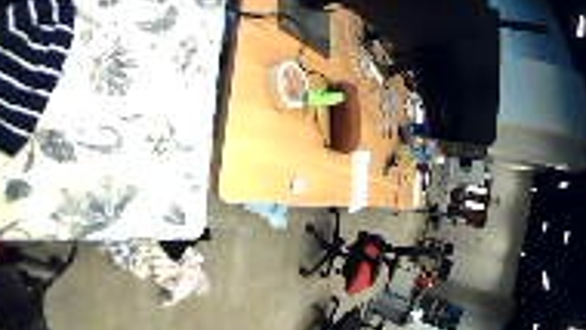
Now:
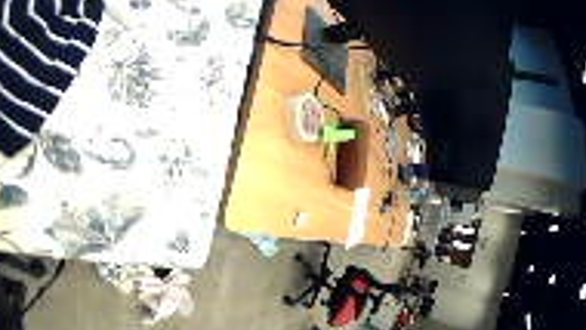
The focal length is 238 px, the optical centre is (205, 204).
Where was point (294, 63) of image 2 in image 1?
[272, 34]
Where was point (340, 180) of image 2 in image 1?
[334, 144]
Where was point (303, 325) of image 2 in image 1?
[321, 295]
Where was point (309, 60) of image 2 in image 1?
[288, 28]
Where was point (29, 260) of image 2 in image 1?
[47, 257]
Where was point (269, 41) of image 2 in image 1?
[244, 16]
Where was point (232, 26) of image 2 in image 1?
[201, 7]
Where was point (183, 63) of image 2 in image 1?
[157, 49]
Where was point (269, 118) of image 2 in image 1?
[252, 90]
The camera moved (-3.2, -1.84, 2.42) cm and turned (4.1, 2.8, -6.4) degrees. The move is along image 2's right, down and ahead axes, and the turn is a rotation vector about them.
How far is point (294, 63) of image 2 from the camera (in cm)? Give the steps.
Same point in image 1: (272, 34)
Lens distortion: too large to triangulate
Depth ≈ 48.4 cm
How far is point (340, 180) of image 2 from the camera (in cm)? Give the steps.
Same point in image 1: (334, 144)
Lens distortion: too large to triangulate
Depth ≈ 63.2 cm
